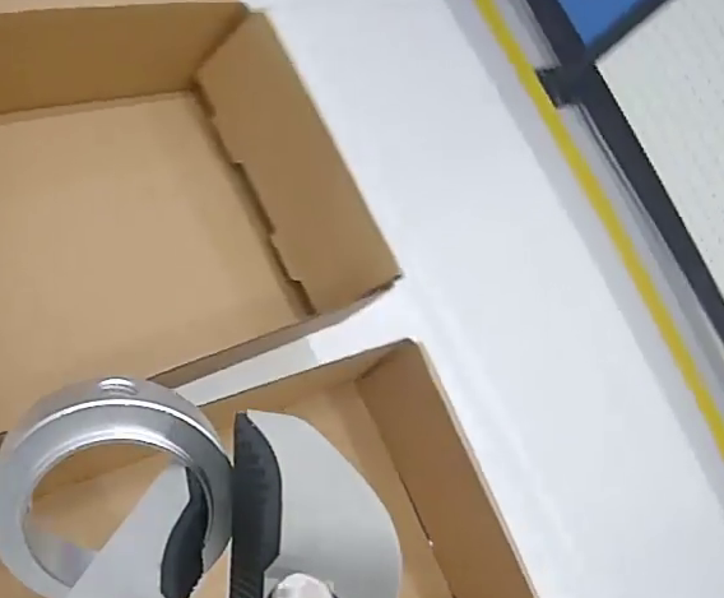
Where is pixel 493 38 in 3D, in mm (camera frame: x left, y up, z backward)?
(-335, 676, -1867)

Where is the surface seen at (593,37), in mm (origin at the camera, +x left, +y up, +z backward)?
(-621, 702, -1966)

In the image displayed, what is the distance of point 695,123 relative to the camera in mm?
1835

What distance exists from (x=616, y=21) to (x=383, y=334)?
1.709 meters

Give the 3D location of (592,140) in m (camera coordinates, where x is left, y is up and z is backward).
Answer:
(-0.632, 0.427, -1.980)

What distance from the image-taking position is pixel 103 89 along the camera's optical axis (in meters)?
0.423

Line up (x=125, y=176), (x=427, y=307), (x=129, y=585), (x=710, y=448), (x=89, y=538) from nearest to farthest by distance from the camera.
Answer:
(x=129, y=585) → (x=89, y=538) → (x=125, y=176) → (x=427, y=307) → (x=710, y=448)

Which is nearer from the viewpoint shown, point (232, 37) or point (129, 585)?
point (129, 585)

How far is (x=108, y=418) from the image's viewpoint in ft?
0.369

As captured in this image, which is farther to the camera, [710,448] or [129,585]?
[710,448]

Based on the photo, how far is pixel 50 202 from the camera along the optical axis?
14.68 inches

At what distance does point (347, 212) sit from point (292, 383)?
12.1cm

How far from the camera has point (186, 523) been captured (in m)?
0.100

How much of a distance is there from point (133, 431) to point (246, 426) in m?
0.024

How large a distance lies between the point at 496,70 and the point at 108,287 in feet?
5.254

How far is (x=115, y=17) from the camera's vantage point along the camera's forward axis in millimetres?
390

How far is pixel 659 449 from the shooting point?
150.1 cm

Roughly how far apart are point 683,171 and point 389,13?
90.2cm

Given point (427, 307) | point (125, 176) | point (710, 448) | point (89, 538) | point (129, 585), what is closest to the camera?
point (129, 585)

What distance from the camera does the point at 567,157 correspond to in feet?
5.991

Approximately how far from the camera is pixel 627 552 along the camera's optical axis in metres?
1.288

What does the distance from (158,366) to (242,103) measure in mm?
199

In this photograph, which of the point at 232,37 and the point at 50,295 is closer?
the point at 50,295
